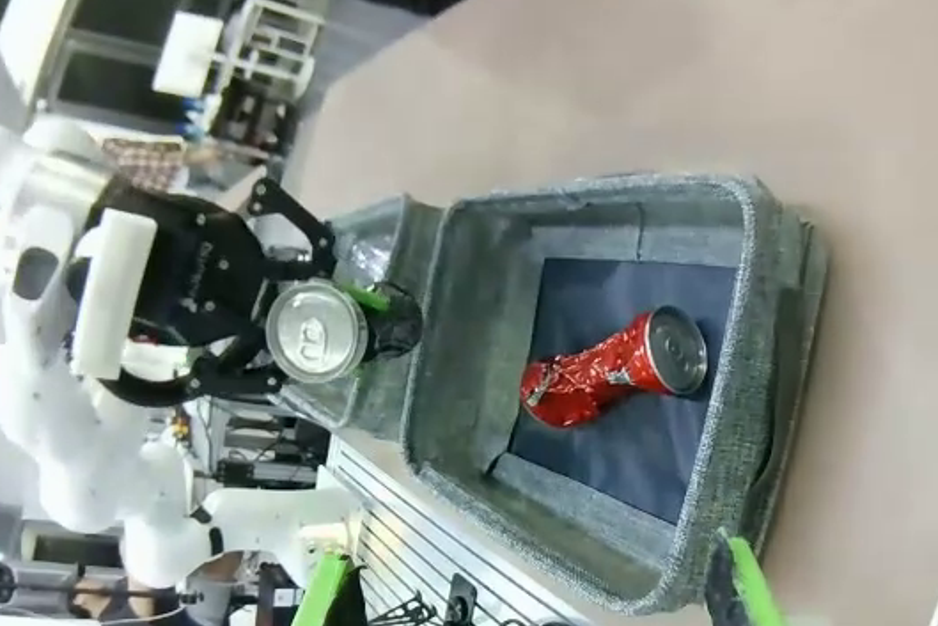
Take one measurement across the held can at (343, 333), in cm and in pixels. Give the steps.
Real size ≈ 4.7 cm
Edge pixels: (343, 289), (343, 376)
Size in pixels = 376 - 289 = 87 px
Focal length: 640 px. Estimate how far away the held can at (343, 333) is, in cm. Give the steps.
Depth = focal length * real size / size in pixels = 640 * 4.7 / 87 = 34.6 cm
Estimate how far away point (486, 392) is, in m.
0.542
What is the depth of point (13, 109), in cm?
399.2
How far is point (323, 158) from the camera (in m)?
1.084
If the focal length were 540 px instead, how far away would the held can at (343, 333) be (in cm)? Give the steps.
Depth = focal length * real size / size in pixels = 540 * 4.7 / 87 = 29.2 cm
